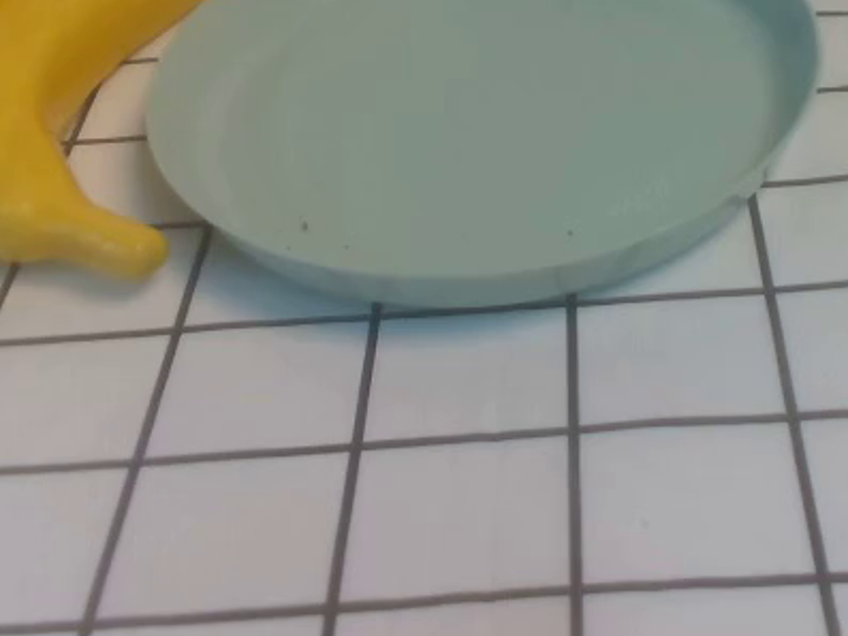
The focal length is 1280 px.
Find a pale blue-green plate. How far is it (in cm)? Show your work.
Pixel: (483, 97)
Edges: (148, 133), (817, 66)
Size in pixels = sqrt((817 - 148)^2 + (133 - 66)^2) = 672 px
Real size ≈ 18.2 cm
Depth = focal length * real size / size in pixels = 1280 * 18.2 / 672 = 34.7 cm
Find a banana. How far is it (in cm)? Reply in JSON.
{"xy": [90, 1], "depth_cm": 36.6}
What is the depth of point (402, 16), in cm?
40.4
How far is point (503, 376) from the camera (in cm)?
29.5
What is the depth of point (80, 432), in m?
0.286
